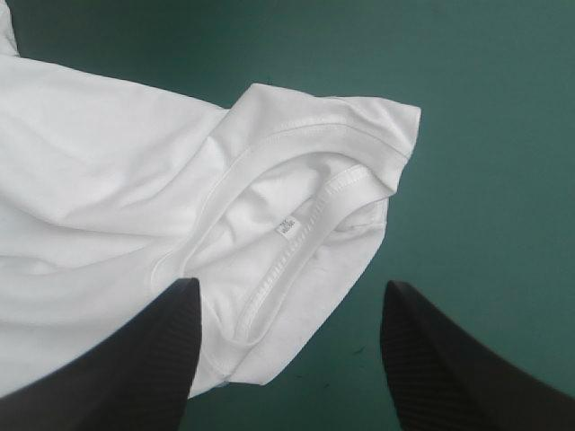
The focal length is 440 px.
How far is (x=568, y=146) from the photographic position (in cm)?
31.0

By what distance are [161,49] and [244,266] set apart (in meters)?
0.170

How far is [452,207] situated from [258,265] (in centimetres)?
14.0

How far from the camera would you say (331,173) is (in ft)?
0.994

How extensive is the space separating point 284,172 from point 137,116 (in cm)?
11.4

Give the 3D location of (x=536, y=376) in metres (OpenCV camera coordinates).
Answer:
(0.167, 0.122, 0.298)

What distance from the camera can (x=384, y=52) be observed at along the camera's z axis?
0.322 meters

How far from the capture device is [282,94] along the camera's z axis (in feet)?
0.904

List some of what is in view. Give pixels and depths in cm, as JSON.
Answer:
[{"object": "small white label", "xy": [285, 225], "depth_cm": 30.6}, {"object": "stitched hem", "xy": [356, 142], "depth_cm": 28.9}, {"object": "ribbed collar", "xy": [269, 278], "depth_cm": 30.1}]

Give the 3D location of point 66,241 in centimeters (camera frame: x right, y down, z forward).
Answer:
(-15.4, 3.3, 31.3)

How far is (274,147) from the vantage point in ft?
0.959

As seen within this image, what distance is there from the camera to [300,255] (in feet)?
0.996

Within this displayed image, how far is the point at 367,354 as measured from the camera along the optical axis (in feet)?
0.997

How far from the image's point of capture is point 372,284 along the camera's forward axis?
1.009ft

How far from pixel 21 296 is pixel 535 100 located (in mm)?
380
